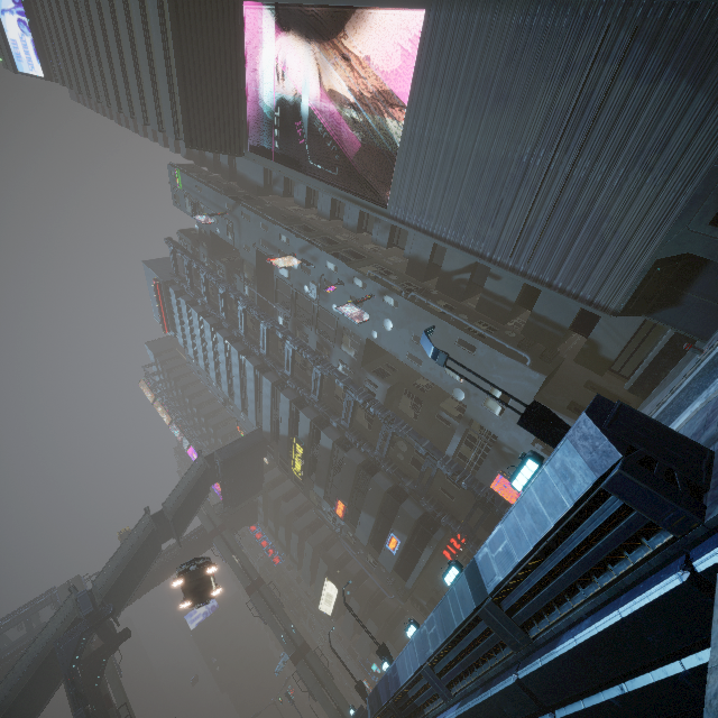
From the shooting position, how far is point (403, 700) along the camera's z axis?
15398 mm

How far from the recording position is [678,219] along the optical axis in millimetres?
12016

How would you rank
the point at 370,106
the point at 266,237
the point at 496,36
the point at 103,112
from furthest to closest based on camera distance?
the point at 103,112, the point at 370,106, the point at 266,237, the point at 496,36

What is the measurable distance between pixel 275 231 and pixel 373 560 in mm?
32793

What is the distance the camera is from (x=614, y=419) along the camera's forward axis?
6.73 m

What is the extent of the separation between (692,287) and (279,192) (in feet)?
93.6

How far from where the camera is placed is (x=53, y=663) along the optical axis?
2569 centimetres

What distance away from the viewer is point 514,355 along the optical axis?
1995 centimetres

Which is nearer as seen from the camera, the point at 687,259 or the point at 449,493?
the point at 687,259

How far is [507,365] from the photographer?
19875mm

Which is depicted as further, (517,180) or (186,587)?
(186,587)

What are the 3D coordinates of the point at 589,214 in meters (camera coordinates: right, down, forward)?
(8.78, -5.49, 13.68)

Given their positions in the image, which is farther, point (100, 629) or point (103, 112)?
point (103, 112)

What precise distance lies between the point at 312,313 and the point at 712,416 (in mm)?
26481

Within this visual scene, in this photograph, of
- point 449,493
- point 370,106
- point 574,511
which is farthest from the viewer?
point 370,106

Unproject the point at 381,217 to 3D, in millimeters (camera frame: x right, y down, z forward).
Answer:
(1302, -8036, 20328)

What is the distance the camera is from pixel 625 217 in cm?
1295

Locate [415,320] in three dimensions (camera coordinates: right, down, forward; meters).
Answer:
(3.68, -2.52, 23.34)

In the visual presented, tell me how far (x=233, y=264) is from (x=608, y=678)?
41.8m

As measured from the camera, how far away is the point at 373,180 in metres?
42.9

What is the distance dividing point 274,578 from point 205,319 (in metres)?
55.6

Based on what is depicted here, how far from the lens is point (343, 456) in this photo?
30547 mm

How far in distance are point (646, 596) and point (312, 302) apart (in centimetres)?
2699
